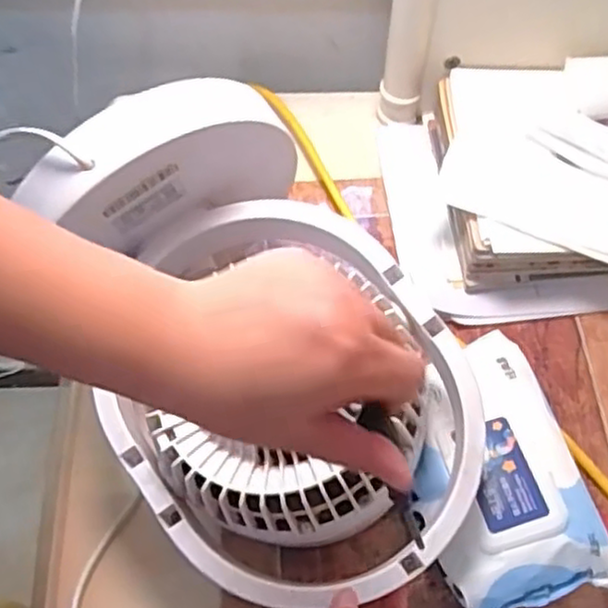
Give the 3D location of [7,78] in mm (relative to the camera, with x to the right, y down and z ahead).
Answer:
(-302, -231, 770)

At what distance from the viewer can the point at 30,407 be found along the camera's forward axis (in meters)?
1.378

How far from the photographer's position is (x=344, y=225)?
0.478m

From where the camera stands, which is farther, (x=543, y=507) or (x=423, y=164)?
(x=423, y=164)

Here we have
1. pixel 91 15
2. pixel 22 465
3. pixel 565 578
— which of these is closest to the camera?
pixel 565 578

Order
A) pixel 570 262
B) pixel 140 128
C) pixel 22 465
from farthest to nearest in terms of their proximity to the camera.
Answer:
1. pixel 22 465
2. pixel 570 262
3. pixel 140 128

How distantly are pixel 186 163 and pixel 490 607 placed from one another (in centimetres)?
34.1

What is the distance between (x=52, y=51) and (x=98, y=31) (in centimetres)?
7.5

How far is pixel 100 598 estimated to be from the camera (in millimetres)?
496

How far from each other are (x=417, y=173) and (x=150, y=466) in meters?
0.370

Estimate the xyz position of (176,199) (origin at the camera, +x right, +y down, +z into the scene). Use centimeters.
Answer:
(-8.1, -6.7, 47.5)

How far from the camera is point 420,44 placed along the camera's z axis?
64.2 centimetres

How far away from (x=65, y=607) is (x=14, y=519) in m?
0.893

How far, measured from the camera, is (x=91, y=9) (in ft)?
2.157

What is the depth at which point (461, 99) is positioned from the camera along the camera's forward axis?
0.636m

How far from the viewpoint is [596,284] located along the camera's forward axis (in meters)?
0.606

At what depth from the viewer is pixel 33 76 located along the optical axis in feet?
2.506

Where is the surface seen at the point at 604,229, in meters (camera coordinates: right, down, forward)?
(0.240, -0.059, 0.564)

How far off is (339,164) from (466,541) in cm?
41.8

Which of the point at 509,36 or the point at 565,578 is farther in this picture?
the point at 509,36

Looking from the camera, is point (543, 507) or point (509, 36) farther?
point (509, 36)

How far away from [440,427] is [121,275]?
0.292m

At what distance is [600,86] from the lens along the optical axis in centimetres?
61.5
